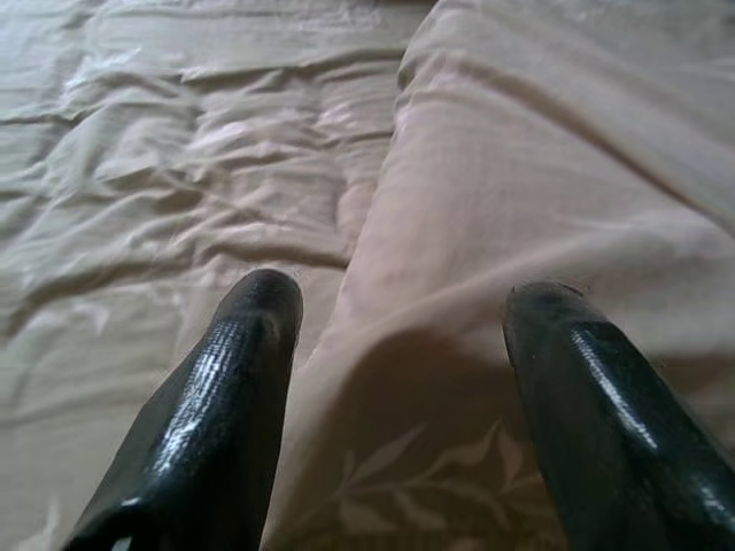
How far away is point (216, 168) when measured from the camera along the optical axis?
0.475 m

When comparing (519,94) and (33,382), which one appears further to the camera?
(519,94)

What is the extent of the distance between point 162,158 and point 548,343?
0.489m

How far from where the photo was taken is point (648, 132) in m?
0.333

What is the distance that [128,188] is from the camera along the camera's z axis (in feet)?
1.462

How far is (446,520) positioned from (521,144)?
0.826ft

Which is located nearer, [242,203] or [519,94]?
[519,94]

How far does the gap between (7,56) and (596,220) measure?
0.732m

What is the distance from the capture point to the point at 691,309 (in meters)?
0.215

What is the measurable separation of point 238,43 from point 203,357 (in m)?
0.699

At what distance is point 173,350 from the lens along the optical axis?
333 millimetres

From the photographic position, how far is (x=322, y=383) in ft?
0.666

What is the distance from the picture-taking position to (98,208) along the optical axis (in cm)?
42.6

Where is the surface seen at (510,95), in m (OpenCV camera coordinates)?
(0.115, -0.148, 0.377)

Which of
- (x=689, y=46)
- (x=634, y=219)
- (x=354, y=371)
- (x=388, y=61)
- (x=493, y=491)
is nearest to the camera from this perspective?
(x=354, y=371)

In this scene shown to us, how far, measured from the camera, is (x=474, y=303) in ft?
0.680

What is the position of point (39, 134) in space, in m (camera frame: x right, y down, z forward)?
(-0.358, -0.154, 0.497)

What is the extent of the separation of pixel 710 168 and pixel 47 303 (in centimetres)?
48.2

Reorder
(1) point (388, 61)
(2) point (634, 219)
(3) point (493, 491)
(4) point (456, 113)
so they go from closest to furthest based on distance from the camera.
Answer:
1. (3) point (493, 491)
2. (2) point (634, 219)
3. (4) point (456, 113)
4. (1) point (388, 61)

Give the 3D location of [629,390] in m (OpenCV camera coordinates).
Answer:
(0.035, 0.016, 0.063)

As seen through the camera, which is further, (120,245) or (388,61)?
(388,61)

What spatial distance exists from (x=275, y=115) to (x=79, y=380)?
1.187ft

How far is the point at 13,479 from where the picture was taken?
0.893ft
